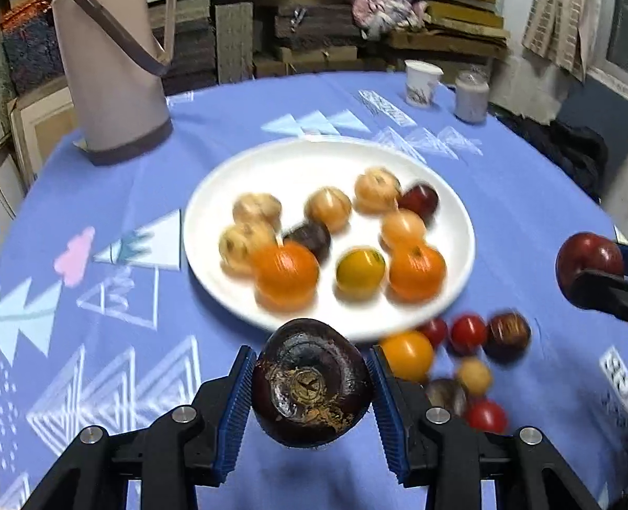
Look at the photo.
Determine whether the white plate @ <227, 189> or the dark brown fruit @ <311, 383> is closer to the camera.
the dark brown fruit
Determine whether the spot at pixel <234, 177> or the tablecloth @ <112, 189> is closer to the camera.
the spot at pixel <234, 177>
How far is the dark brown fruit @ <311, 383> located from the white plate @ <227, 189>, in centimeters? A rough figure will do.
26 cm
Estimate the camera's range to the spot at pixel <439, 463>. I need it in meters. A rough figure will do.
0.06 m
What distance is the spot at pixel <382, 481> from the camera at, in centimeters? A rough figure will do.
16 cm
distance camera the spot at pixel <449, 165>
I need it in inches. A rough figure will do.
16 in
